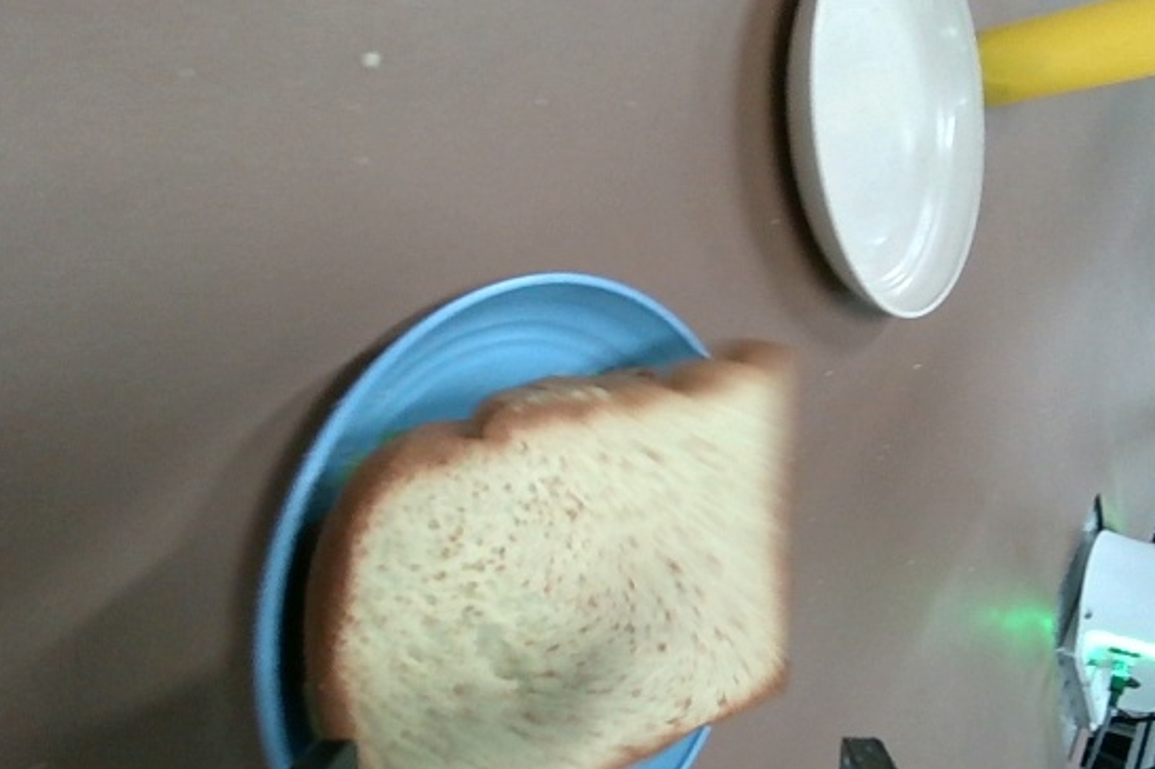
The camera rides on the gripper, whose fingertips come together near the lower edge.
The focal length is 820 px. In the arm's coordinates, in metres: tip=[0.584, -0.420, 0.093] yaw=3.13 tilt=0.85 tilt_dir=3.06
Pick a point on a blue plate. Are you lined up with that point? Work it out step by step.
Blue plate: at (517, 331)
Spot straight below the gripper: (412, 668)
Gap right in the image ≈ 0.062 m
Gap up in the image ≈ 0.085 m
Image right, in the arm's axes = (cos(yaw), sin(yaw)) = (cos(3.13), sin(3.13)) = (-1.000, 0.012)
Image up, in the arm's axes = (-sin(yaw), cos(yaw)) = (-0.012, -1.000)
Move = gap right × image right + gap up × image up = 0.062 × (-1.000, 0.012) + 0.085 × (-0.012, -1.000) = (-0.063, -0.084) m
New position = tip + move = (0.584, -0.420) + (-0.063, -0.084) = (0.521, -0.504) m
Distance to move = √((-0.063)² + (-0.084)²) = 0.105 m
Lined up (within 0.02 m)? 0.105 ≥ 0.02, so no
